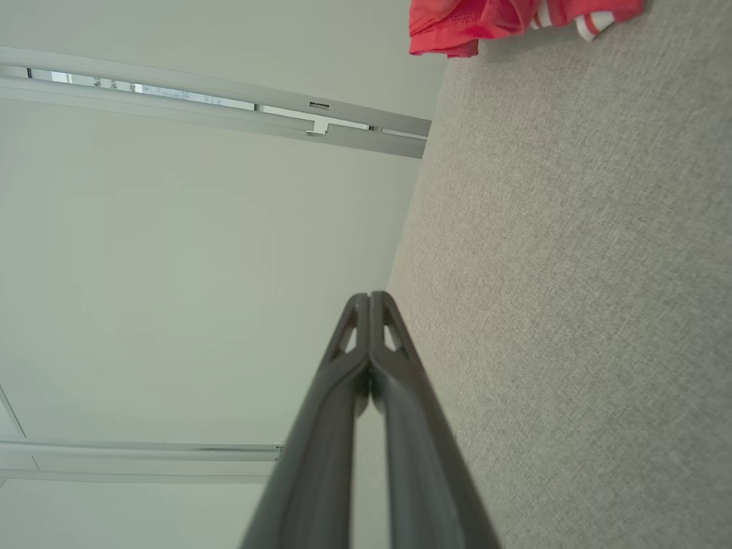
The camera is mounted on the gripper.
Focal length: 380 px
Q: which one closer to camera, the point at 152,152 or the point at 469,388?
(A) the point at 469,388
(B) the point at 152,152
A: (A) the point at 469,388
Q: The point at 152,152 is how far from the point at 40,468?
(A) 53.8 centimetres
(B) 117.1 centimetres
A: (B) 117.1 centimetres
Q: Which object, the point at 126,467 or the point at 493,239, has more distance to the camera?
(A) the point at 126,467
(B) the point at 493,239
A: (A) the point at 126,467
